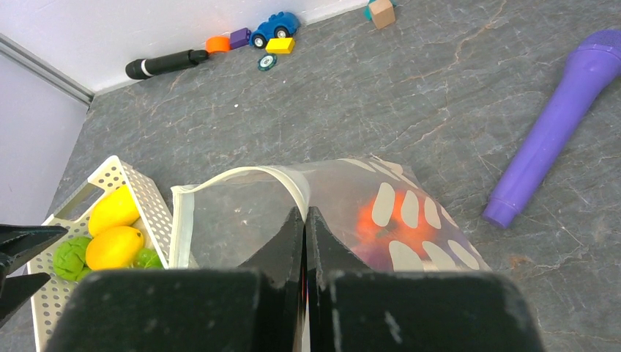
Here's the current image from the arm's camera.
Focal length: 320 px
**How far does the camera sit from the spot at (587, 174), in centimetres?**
31.3 centimetres.

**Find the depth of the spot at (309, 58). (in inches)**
21.3 inches.

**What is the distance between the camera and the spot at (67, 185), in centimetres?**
68.2 centimetres.

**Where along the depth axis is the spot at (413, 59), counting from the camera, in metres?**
0.455 metres.

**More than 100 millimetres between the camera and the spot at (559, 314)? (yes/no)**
Yes.

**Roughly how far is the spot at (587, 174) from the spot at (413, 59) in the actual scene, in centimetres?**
25.4 centimetres.

